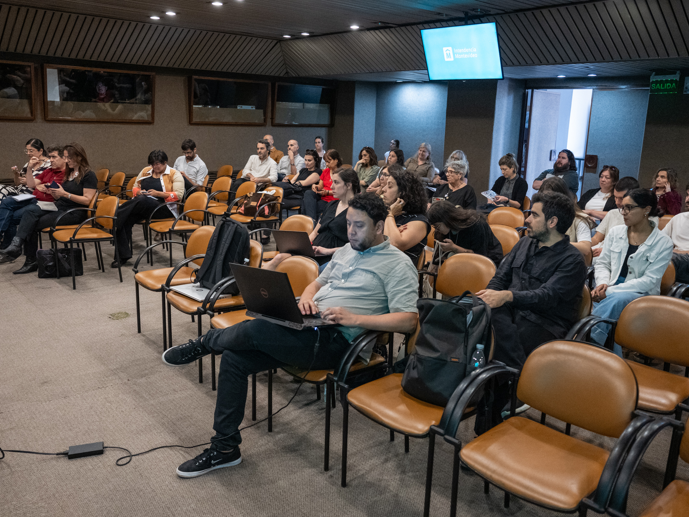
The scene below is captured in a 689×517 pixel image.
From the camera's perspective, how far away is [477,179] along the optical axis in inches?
392

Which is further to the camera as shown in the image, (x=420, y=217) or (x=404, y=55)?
(x=404, y=55)

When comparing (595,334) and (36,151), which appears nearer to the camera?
(595,334)

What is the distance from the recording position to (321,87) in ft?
42.5

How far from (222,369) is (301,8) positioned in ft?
20.2

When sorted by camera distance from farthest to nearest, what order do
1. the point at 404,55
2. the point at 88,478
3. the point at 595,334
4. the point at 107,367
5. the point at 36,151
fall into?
the point at 404,55 > the point at 36,151 > the point at 107,367 > the point at 595,334 > the point at 88,478

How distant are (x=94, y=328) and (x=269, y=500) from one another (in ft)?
9.30

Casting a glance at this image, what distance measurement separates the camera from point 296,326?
272 cm

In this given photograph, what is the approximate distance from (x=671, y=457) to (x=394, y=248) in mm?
1529

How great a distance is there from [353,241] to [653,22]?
5.49 m

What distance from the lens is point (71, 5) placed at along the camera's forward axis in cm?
803

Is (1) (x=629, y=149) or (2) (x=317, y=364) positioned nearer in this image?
(2) (x=317, y=364)

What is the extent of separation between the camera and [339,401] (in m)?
3.59

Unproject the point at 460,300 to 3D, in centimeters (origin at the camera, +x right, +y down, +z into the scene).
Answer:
(57, 21, 278)

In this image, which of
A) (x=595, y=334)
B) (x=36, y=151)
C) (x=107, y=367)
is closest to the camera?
(x=595, y=334)

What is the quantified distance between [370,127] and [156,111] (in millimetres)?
4952

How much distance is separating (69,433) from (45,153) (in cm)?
742

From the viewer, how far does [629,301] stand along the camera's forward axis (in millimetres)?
3620

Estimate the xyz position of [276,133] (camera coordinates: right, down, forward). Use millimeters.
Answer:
(-1521, -2797, 12693)

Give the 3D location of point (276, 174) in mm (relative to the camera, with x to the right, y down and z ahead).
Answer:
(-1074, -1322, 8961)

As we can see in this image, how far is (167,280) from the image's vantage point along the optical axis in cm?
413

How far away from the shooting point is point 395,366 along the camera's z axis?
2.91 meters

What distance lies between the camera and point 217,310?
3764 mm
